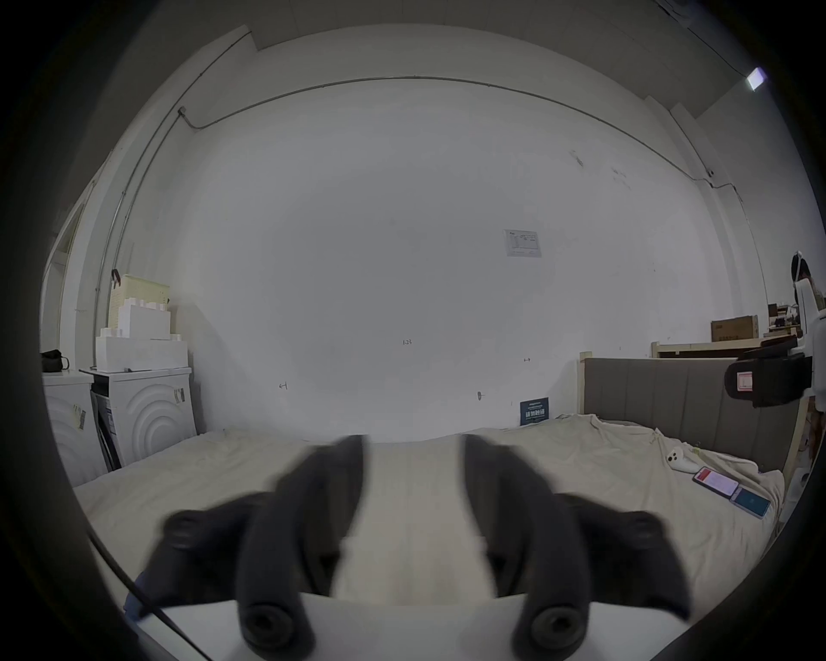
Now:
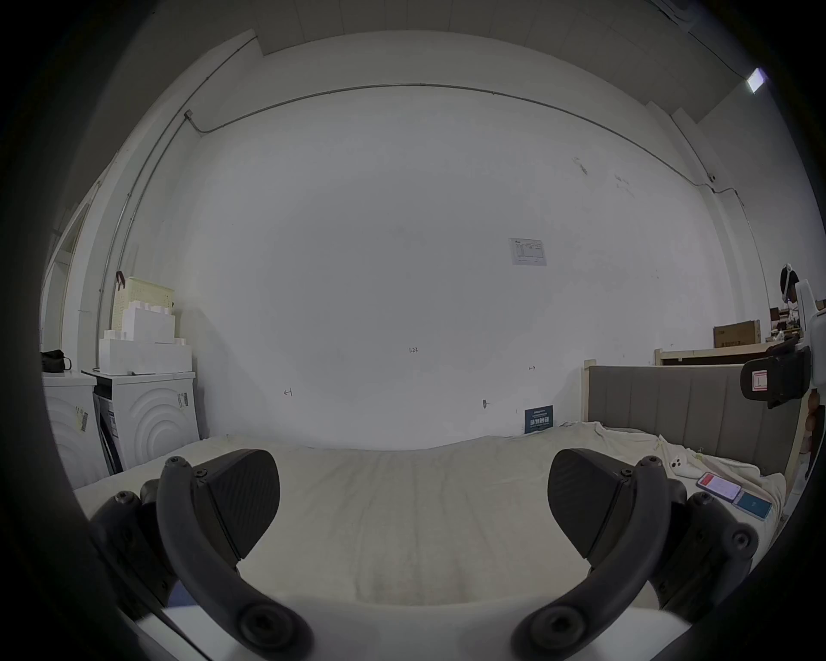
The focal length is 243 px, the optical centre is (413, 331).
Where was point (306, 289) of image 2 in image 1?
[300, 282]
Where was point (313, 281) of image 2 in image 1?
[307, 274]
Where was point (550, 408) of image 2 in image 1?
[545, 400]
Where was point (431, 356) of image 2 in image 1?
[425, 348]
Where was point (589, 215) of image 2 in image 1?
[584, 207]
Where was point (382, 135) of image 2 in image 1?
[376, 128]
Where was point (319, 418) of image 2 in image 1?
[314, 411]
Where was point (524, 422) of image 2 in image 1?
[519, 414]
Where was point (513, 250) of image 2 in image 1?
[507, 241]
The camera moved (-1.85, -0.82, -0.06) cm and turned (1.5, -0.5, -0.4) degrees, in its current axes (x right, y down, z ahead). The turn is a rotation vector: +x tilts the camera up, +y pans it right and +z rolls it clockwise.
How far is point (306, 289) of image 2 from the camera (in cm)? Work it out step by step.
Same point in image 1: (300, 282)
Lens distortion: too large to triangulate
Depth by eye ~ 116.2 cm
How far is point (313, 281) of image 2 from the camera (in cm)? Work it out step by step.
Same point in image 1: (307, 274)
Lens distortion: too large to triangulate
Depth by eye ~ 116.7 cm
